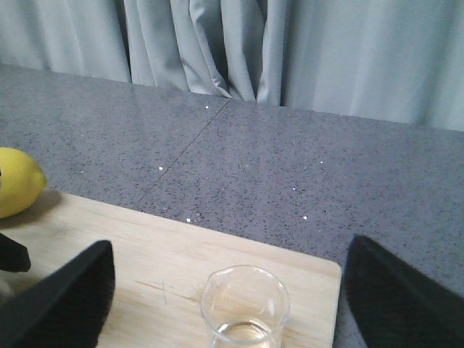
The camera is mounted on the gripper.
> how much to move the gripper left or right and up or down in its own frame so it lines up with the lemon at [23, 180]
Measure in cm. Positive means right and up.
[-18.4, -5.2]
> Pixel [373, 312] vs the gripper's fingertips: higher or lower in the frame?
lower
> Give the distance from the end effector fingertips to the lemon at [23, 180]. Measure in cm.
27.3
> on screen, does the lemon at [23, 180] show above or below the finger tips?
above
